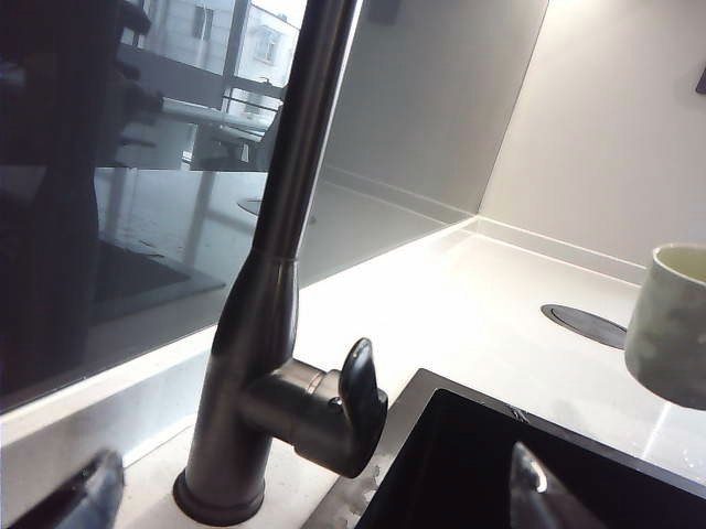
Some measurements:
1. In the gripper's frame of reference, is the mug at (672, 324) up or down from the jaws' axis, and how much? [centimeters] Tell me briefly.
The gripper should go 13.1 centimeters down.
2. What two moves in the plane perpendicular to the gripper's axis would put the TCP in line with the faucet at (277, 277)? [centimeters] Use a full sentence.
The gripper should go 3.2 centimeters to the left and 4.0 centimeters down.
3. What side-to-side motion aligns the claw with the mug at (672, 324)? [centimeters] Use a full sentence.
In the left-right direction, the mug at (672, 324) is displaced from the claw by 22.8 centimeters to the right.
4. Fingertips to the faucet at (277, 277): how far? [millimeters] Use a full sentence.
The straight-line distance between the gripper tips and the faucet at (277, 277) is 148 millimeters.
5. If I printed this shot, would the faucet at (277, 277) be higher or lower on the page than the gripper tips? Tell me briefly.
The faucet at (277, 277) is higher in the shot.
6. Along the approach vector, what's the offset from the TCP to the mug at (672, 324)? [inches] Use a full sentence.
The axial distance from the jaws to the mug at (672, 324) is 9.1 inches.
